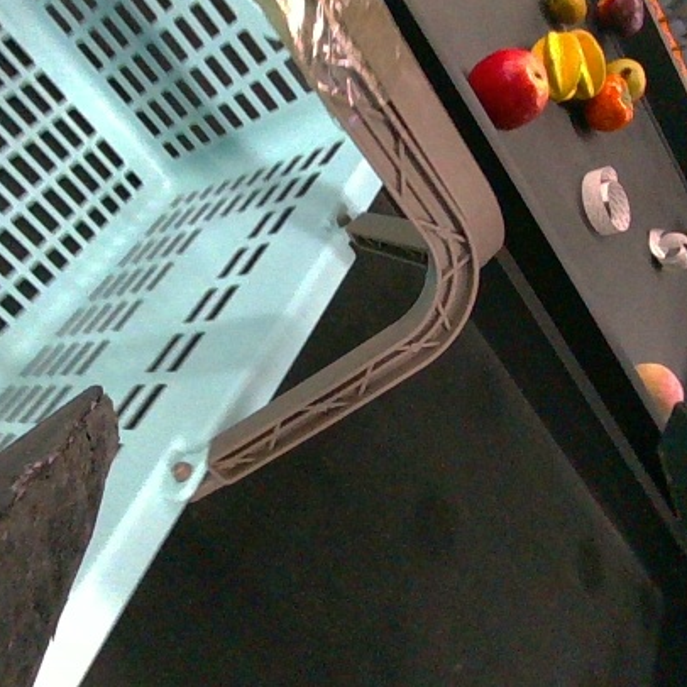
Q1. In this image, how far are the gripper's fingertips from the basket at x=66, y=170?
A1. about 14.9 in

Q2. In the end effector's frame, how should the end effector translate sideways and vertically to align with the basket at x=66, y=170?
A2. 6.7 in left and 3.2 in down

